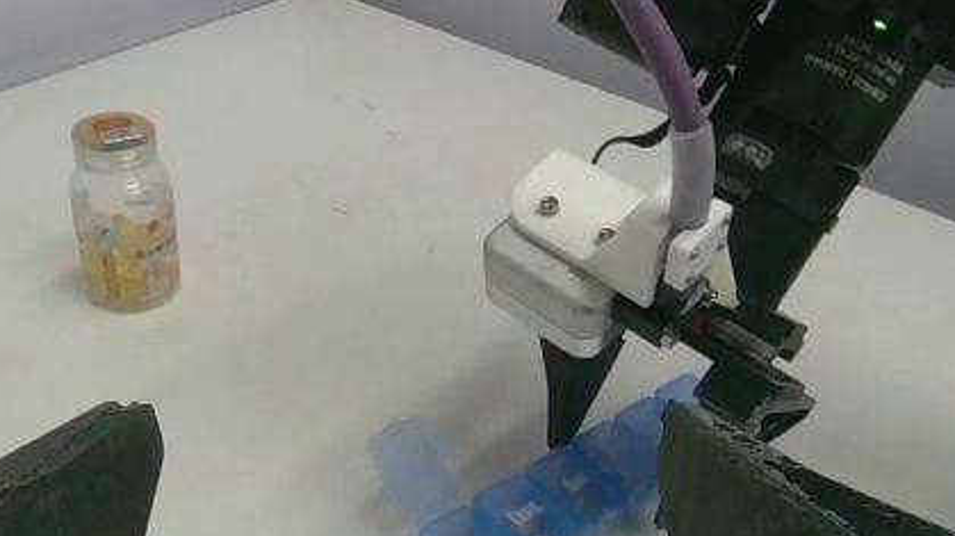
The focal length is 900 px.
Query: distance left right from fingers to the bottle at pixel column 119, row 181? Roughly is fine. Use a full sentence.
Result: Taken left-right from the claw, the bottle at pixel column 119, row 181 is located 14 cm to the left.
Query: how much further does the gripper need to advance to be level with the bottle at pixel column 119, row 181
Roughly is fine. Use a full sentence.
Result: The remaining forward travel before the fingers are even with the bottle at pixel column 119, row 181 is 24 cm.
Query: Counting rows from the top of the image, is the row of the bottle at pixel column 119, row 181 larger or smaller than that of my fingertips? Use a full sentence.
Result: The row number is smaller for the bottle at pixel column 119, row 181.
